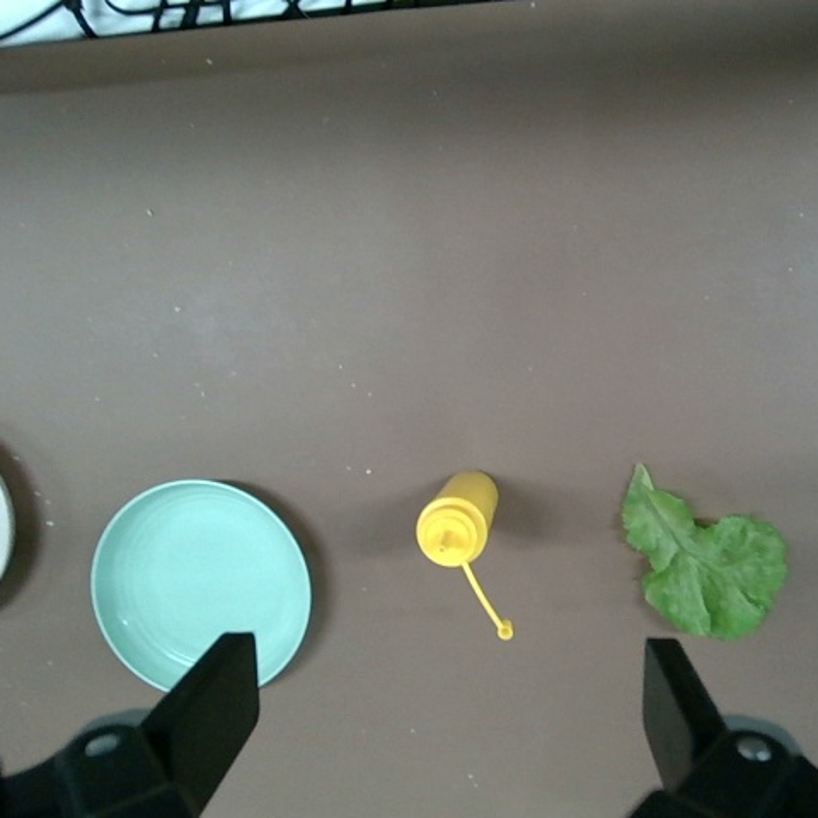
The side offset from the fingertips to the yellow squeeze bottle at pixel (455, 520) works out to 0.016 m to the left.
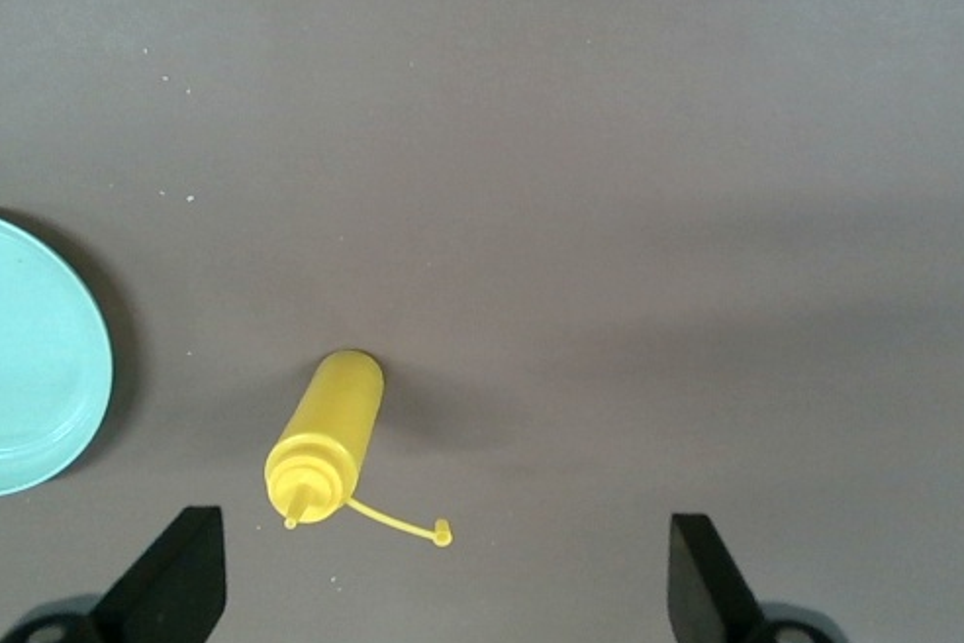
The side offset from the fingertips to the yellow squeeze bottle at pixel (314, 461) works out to 0.083 m to the left.
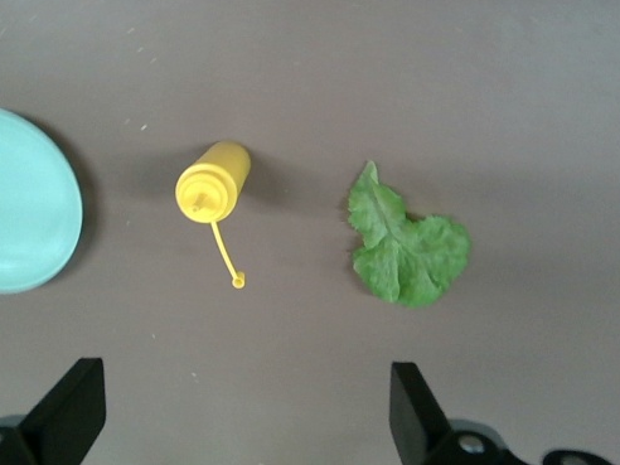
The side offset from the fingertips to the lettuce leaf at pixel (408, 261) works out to 0.148 m to the right.
